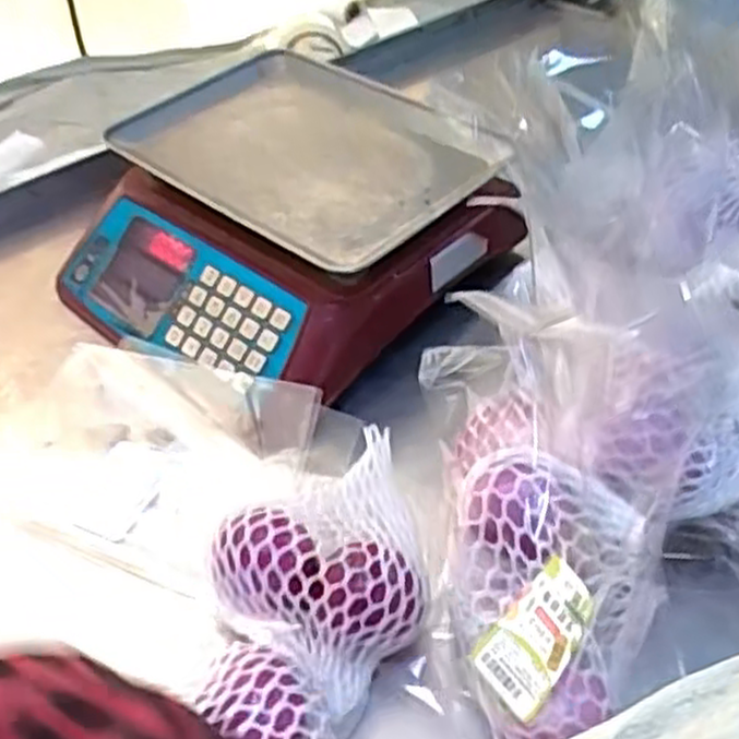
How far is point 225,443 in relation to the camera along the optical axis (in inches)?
27.61

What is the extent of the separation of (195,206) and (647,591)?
1.586 ft

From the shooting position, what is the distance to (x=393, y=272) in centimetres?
71.3

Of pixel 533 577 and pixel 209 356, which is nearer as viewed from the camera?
pixel 533 577

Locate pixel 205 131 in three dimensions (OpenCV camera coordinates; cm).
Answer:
(-16.0, -23.2, 85.6)

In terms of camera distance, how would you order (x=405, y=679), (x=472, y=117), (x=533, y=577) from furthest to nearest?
(x=472, y=117), (x=405, y=679), (x=533, y=577)

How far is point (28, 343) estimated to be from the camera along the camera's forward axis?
0.796m

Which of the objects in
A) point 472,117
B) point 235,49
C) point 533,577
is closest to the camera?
point 533,577

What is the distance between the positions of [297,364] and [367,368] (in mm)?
69

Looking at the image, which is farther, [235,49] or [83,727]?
[235,49]

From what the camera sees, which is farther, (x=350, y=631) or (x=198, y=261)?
(x=198, y=261)

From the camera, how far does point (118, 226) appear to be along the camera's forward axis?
80.4 cm

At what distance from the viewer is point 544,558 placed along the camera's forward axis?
0.498 m

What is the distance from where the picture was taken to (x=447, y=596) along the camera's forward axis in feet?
1.812

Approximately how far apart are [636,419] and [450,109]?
35.3cm

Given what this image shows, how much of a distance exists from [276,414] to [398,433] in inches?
4.14

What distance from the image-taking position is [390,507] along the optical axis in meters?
0.587

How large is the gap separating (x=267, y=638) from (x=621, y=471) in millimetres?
231

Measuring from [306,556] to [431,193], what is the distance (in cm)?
34.3

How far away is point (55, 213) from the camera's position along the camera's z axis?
2.961ft

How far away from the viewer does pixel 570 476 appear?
0.516 metres

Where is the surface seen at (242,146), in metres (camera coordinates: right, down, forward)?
(-0.120, -0.212, 0.833)

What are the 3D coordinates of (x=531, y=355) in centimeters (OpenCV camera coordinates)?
(10.3, -0.9, 55.6)
